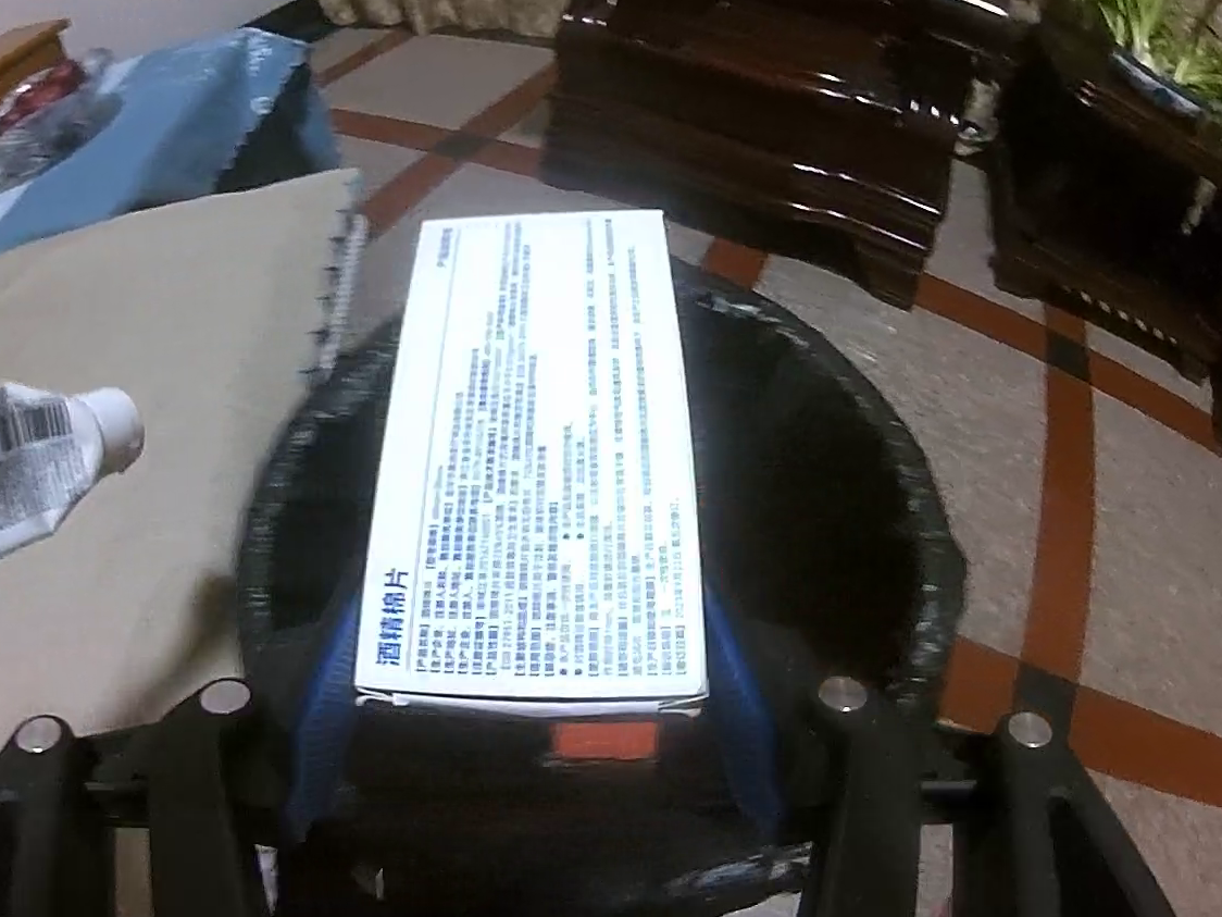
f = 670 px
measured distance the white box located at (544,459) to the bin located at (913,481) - 246 millimetres
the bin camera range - 277 millimetres
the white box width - 53 millimetres
